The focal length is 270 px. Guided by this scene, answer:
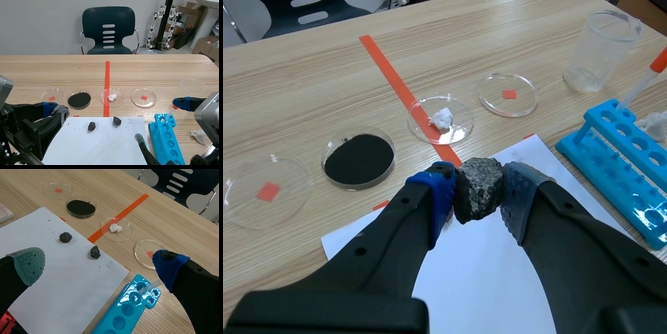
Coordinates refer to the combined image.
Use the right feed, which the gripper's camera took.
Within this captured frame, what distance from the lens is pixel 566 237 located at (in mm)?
94

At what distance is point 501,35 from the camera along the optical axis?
50.1 cm

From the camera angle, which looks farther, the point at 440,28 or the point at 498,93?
the point at 440,28

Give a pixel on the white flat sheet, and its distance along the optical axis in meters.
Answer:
(483, 275), 0.269 meters

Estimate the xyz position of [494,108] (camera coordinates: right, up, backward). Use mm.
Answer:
(68, 92, -395)

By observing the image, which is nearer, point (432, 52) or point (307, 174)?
point (307, 174)

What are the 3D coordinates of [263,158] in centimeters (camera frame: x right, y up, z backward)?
(-22.1, 1.6, -32.4)

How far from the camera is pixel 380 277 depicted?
0.074 m

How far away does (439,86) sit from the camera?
1.359 feet

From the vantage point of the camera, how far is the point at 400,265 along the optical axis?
9.0 centimetres

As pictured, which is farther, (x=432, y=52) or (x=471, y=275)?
(x=432, y=52)

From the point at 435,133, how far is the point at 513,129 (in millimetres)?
108

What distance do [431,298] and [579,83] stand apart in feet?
1.235

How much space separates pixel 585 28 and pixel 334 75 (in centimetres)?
36.8

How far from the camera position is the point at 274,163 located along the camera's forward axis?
12.67 inches

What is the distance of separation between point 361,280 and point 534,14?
24.60 inches

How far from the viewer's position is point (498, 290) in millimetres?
263

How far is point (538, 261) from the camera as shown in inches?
4.51
